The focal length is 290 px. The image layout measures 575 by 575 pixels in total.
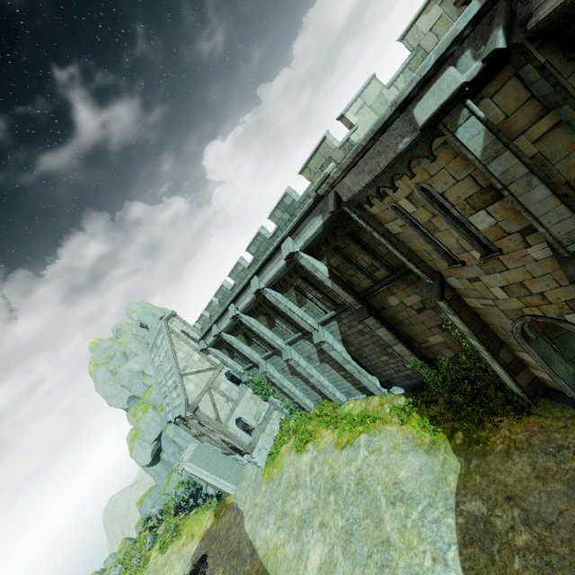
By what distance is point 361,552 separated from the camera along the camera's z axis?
11.0 m

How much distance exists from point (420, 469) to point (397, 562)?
3253mm

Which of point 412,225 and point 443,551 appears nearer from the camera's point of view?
point 412,225

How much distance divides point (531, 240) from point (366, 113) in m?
9.36

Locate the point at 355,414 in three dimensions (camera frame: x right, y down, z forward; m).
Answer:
(3.93, 7.37, 16.66)

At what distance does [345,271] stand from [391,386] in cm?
782

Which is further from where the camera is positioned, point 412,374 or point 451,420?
point 412,374

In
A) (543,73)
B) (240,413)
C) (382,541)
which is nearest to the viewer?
(543,73)

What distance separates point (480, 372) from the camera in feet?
40.1

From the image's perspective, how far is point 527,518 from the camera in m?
8.13

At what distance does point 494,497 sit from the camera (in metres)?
9.11

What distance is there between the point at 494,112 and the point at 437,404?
470 inches

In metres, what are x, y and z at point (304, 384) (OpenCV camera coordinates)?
(1.21, 7.02, 20.89)

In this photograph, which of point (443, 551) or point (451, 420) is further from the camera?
point (451, 420)

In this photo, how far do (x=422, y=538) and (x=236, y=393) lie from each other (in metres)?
16.9

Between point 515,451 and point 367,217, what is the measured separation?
9102mm

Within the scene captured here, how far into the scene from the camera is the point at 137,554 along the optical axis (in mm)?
29234

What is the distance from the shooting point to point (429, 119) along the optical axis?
16.7 feet

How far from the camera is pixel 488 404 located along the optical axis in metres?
11.2

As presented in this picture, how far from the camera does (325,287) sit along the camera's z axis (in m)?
14.0

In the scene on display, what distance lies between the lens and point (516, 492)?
28.7ft

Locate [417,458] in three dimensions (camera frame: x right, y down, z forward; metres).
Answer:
(5.51, 7.26, 12.20)

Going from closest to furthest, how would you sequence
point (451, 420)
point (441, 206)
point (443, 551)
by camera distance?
point (441, 206)
point (443, 551)
point (451, 420)
